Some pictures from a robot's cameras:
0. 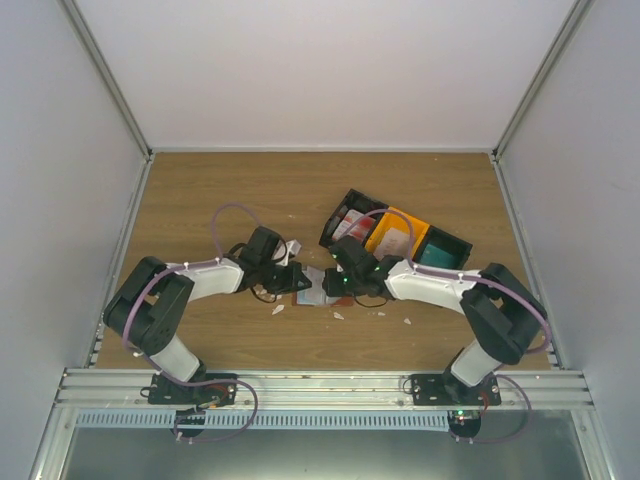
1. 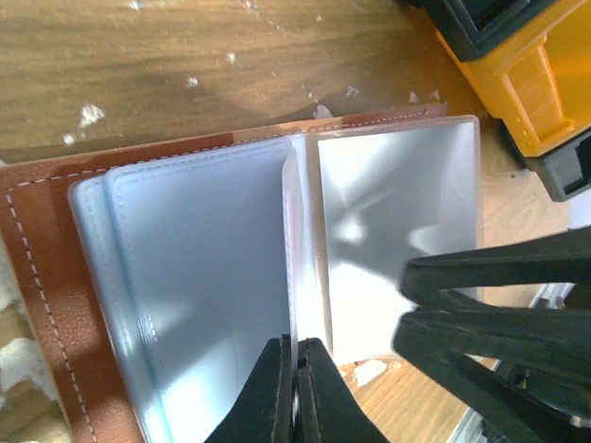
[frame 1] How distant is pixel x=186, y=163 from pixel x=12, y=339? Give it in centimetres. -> 5.3
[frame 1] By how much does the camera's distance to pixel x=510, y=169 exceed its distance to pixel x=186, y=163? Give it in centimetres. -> 21.6
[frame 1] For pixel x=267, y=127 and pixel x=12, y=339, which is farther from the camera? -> pixel x=267, y=127
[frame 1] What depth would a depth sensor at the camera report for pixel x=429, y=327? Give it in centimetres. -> 10.0
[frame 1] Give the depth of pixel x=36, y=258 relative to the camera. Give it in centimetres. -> 7.7
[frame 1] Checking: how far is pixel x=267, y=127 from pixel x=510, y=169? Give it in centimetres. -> 26.8
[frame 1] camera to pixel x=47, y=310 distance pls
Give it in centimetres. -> 8.0
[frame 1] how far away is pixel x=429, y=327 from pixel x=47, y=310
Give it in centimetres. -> 9.3
